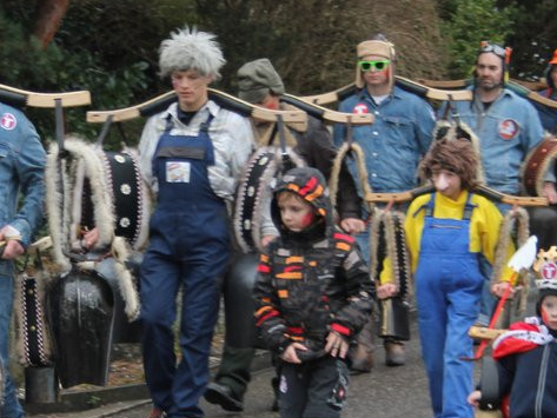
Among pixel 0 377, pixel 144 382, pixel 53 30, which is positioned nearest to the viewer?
pixel 0 377

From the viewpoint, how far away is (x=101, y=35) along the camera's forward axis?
55.4 feet

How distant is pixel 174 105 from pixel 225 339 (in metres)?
1.37

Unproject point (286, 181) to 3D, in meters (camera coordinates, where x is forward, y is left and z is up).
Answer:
(7.29, -0.03, 0.12)

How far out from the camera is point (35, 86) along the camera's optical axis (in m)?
13.8

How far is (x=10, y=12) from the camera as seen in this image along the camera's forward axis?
13.5 metres

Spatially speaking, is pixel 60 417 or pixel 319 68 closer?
pixel 60 417

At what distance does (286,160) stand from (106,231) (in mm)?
1180

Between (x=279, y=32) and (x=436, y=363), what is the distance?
335 inches

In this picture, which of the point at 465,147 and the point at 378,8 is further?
the point at 378,8

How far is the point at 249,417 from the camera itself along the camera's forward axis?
32.3 feet

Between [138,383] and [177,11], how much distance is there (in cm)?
745

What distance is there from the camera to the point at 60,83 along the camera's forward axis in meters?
14.9

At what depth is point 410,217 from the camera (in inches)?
361

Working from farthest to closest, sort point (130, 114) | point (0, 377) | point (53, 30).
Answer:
point (53, 30)
point (130, 114)
point (0, 377)

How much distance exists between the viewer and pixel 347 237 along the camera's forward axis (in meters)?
7.46

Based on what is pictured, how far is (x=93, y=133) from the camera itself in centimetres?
1509

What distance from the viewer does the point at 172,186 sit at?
28.9ft

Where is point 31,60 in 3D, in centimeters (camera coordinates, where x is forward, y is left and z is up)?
(1290, 189, 114)

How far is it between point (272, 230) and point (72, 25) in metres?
8.32

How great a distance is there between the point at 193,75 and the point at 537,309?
2.43m

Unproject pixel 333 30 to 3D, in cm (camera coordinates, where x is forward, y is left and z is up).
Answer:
(1789, -58, 188)

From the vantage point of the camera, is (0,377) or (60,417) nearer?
(0,377)
